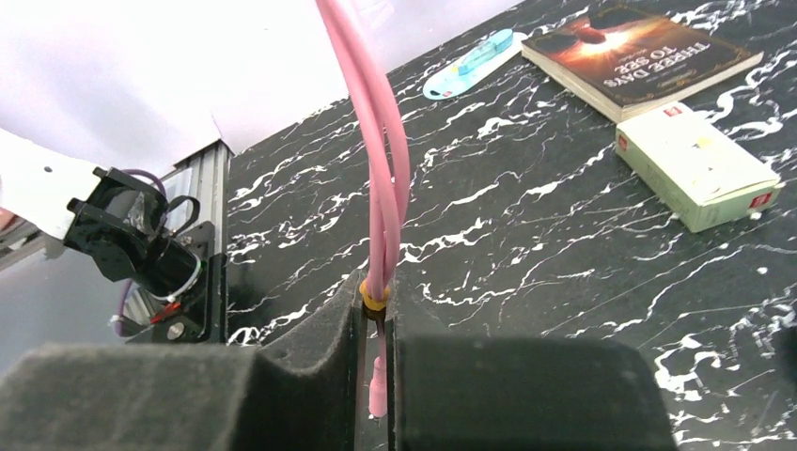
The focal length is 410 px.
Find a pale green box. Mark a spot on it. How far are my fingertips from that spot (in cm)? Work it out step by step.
Where the fingertips would meet: at (377, 278), depth: about 14.9 cm
Pale green box: at (712, 182), depth: about 28.7 cm
Forward = object depth - fingertip depth = 28.7 - 14.9 = 13.8 cm
Right of the fingertips: about 23.1 cm
Down from the fingertips: about -5.1 cm
Straight-line distance = sqrt(forward^2 + right^2 + down^2) = sqrt(13.8^2 + 23.1^2 + (-5.1)^2) = 27.4 cm
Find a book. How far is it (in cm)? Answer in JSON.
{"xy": [632, 60], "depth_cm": 44.1}
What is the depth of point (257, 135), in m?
0.717
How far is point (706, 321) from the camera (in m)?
0.262
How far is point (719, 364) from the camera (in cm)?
24.5
